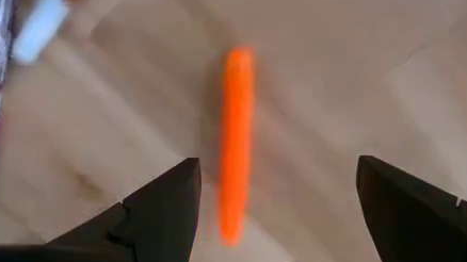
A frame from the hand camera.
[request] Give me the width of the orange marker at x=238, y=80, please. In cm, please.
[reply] ~1.3 cm
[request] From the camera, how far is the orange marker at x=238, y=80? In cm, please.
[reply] ~14.0 cm
